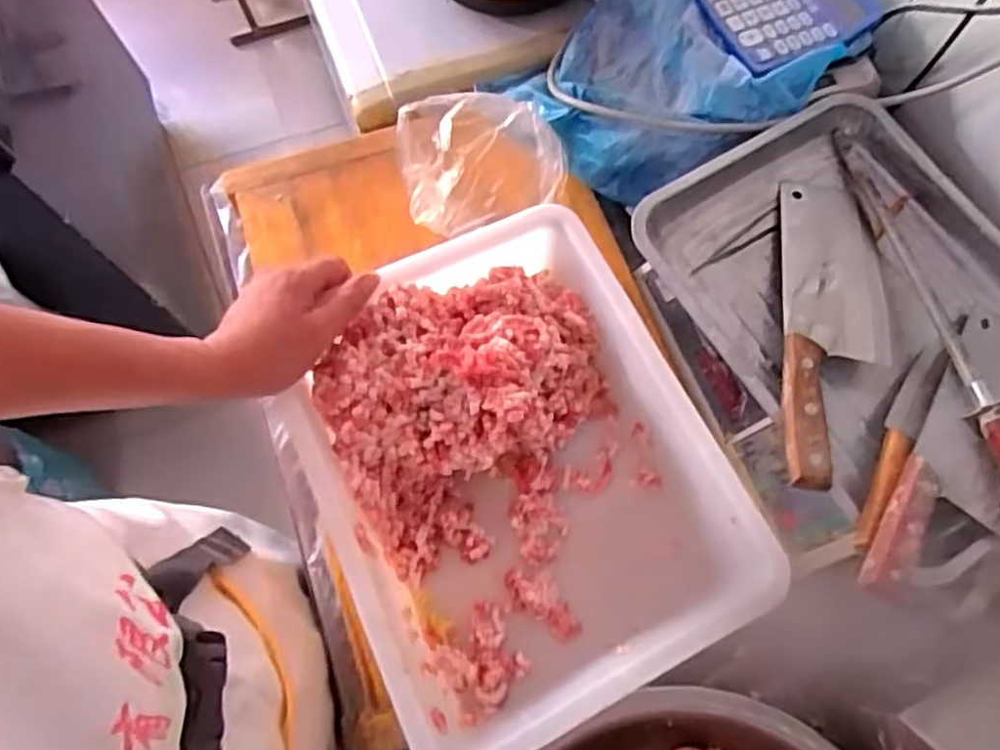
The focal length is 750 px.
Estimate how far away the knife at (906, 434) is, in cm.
61.2
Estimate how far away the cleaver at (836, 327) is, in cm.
64.1
